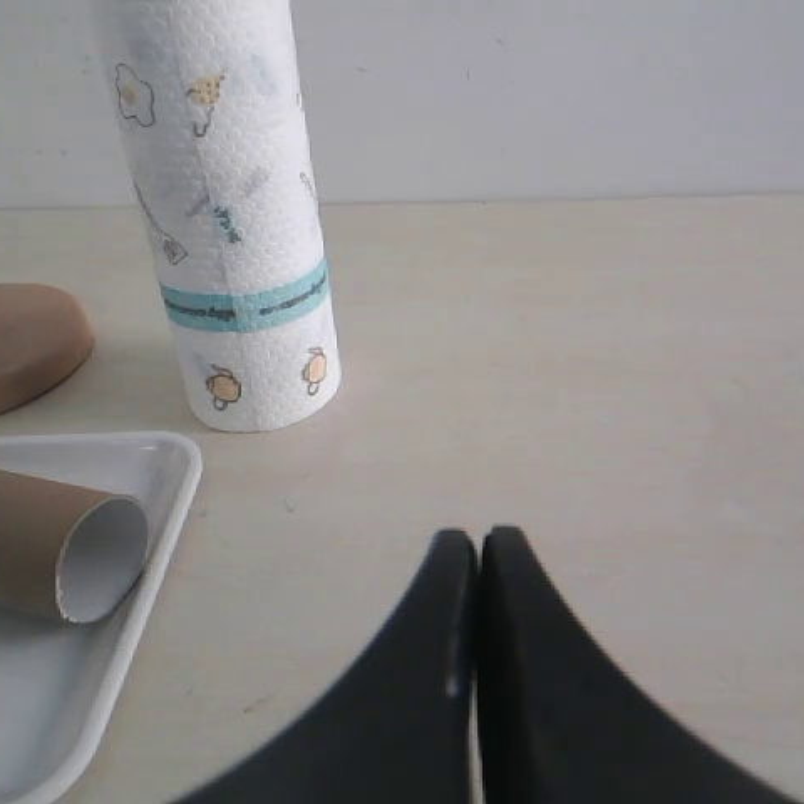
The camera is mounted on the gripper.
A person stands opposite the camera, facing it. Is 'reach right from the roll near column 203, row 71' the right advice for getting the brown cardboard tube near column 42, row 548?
yes
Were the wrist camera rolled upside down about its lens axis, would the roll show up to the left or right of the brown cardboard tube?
left
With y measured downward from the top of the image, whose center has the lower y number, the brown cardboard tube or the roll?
the roll
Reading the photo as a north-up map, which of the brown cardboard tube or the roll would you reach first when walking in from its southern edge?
the brown cardboard tube
